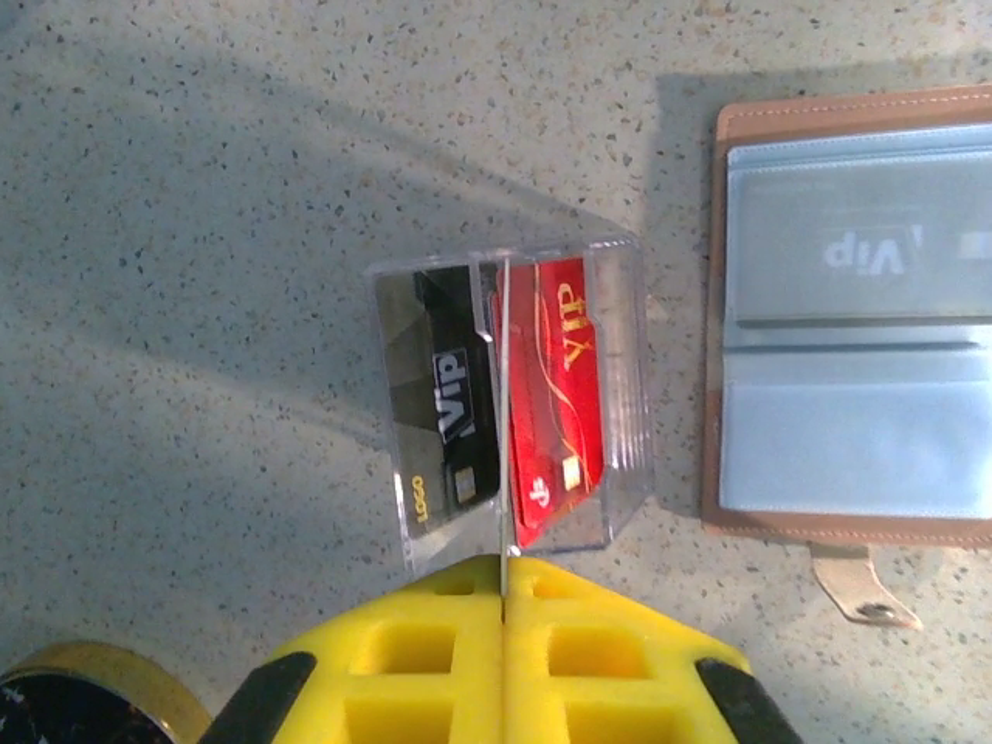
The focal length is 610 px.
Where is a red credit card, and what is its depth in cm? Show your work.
Pixel: (555, 427)
Edges: (548, 263), (559, 515)
Apparent size = sqrt((559 - 548)^2 + (515 - 263)^2) = 252 px
Physical size ≈ 8.7 cm
Depth = focal length * physical size / apparent size = 610 * 8.7 / 252 = 21.1 cm
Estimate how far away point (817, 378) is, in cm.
21.3
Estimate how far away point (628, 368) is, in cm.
23.3
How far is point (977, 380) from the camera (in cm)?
20.3
